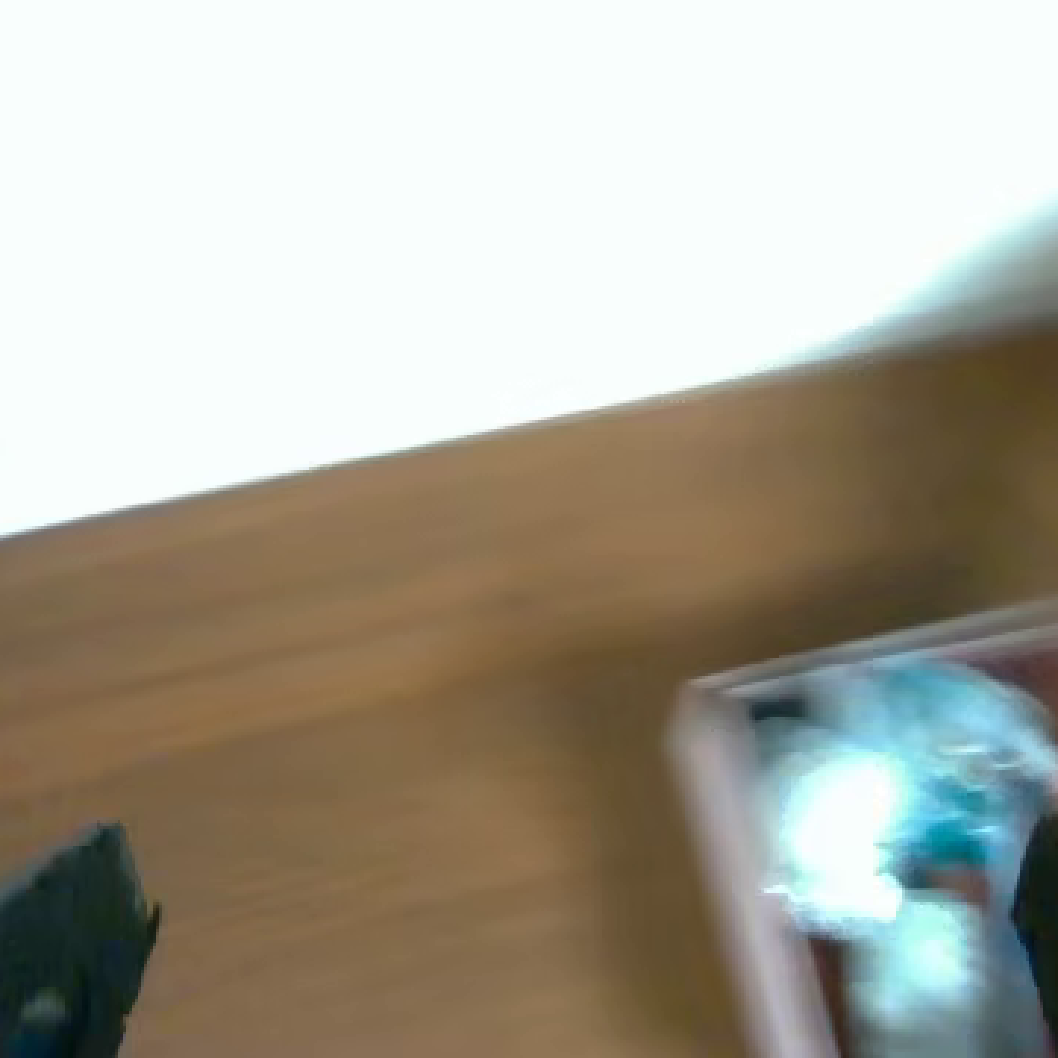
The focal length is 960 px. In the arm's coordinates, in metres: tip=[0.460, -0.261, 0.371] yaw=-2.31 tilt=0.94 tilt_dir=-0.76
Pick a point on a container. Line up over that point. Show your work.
Container: at (1056, 645)
Spot straight below the gripper: (562, 997)
Gap right in the image ≈ 0.234 m
Gap up in the image ≈ 0.154 m
Image right, in the arm's axes = (cos(yaw), sin(yaw)) = (cos(-2.31), sin(-2.31)) = (-0.674, -0.739)
Image up, in the arm's axes = (-sin(yaw), cos(yaw)) = (0.739, -0.674)
Move = gap right · image right + gap up · image up = 0.234 · (-0.674, -0.739) + 0.154 · (0.739, -0.674) = (-0.044, -0.277) m
Goal = tip + move = (0.460, -0.261) + (-0.044, -0.277) = (0.416, -0.538) m
Length of the move = √((-0.044)² + (-0.277)²) = 0.280 m
Lined up already (within 0.02 m)? 0.280 ≥ 0.02, so no
